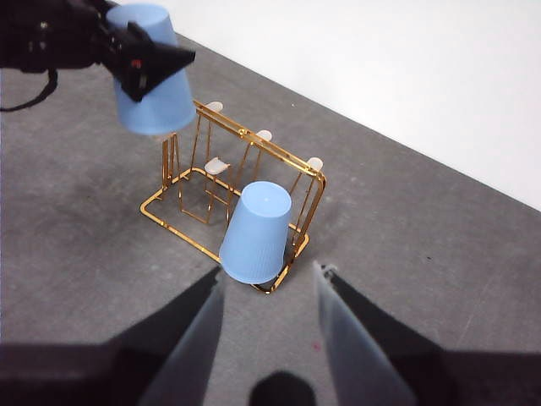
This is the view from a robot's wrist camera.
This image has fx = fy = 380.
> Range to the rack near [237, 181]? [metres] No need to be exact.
0.63 metres
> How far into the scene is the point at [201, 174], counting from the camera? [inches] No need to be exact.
24 inches
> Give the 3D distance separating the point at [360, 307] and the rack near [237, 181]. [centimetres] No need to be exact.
54 centimetres
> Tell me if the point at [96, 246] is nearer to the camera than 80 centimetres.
Yes
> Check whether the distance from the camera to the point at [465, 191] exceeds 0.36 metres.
Yes
